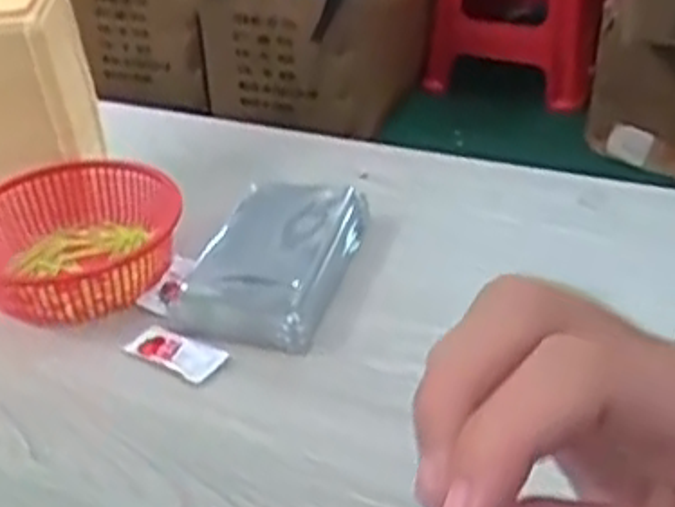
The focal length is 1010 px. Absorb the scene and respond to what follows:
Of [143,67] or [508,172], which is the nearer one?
[508,172]

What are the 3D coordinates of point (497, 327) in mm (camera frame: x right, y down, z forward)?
(35, 16, 226)

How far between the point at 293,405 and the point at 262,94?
2388 millimetres

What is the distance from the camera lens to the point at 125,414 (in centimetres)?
52.7

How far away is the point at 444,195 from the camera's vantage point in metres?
0.732

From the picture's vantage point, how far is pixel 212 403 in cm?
53.1

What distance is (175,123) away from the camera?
0.837 m

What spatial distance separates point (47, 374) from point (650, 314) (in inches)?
16.40

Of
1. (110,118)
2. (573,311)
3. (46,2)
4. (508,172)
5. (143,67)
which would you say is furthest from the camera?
(143,67)

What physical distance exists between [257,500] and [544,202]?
357mm

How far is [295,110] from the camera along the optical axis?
2.947 meters

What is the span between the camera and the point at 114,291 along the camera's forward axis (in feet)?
1.989

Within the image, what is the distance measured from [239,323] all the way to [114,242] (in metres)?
0.127

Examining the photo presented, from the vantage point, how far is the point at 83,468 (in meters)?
0.494

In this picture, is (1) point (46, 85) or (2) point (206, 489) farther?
(1) point (46, 85)

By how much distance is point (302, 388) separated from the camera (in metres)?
0.537

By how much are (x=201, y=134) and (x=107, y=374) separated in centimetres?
32.2

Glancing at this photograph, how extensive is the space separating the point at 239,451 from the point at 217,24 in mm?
2243

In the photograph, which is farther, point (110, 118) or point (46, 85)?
point (110, 118)

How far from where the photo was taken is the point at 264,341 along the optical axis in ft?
1.903

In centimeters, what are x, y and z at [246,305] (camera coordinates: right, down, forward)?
(-5.3, 3.0, 58.4)

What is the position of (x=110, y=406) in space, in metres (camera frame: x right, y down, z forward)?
(-0.120, 0.081, 0.533)

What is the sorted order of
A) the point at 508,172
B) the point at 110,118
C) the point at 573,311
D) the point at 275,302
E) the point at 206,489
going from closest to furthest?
the point at 573,311 < the point at 206,489 < the point at 275,302 < the point at 508,172 < the point at 110,118
